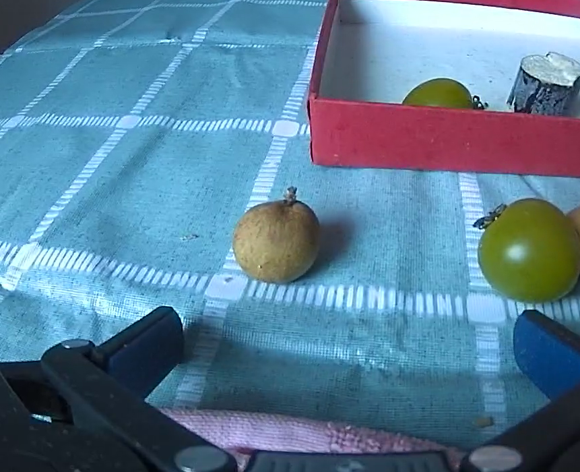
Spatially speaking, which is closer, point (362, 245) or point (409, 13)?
point (362, 245)

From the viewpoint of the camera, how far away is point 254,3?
0.406 m

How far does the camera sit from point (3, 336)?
16.1 centimetres

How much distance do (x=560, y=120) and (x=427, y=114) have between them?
2.24 inches

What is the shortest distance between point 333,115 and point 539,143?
9.0 centimetres

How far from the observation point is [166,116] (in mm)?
267

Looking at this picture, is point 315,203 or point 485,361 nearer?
point 485,361

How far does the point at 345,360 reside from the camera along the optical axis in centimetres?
15.0

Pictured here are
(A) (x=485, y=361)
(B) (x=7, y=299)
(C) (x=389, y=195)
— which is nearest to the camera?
(A) (x=485, y=361)

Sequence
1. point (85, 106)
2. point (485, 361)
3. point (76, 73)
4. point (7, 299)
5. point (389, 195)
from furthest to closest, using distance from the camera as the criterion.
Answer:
point (76, 73), point (85, 106), point (389, 195), point (7, 299), point (485, 361)

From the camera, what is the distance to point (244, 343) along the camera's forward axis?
0.158 meters

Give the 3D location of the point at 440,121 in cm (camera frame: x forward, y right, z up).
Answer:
(19.3, 6.1, 4.6)

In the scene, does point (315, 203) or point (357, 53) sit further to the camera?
point (357, 53)

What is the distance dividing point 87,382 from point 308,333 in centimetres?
8.6

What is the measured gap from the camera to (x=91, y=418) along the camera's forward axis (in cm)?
7.7

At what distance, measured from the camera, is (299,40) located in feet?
1.099

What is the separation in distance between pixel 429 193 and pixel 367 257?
0.154ft

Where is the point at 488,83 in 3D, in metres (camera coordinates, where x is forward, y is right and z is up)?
(0.268, 0.115, 0.089)

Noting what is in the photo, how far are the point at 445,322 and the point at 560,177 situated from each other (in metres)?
0.104

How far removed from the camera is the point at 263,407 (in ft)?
0.460

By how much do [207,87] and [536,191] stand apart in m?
0.195

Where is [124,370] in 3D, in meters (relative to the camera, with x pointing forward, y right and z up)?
(0.111, -0.039, -0.032)

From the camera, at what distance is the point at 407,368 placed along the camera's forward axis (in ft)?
0.480
